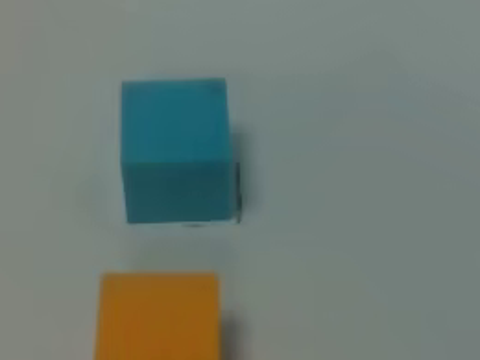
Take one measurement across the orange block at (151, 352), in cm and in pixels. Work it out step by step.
Real size ≈ 4.0 cm
Edges: (94, 354), (221, 351)
Apparent size = √((221 − 94)² + (354 − 351)²) = 127 px
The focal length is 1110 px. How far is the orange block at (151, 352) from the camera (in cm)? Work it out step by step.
Distance from the camera = focal length × real size ÷ apparent size = 1110 × 4.0 ÷ 127 = 35.0 cm
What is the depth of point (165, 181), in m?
0.407
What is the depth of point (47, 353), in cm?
39.3
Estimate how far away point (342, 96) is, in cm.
47.7
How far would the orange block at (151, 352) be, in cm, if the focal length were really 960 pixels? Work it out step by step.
Distance from the camera = focal length × real size ÷ apparent size = 960 × 4.0 ÷ 127 = 30.2 cm
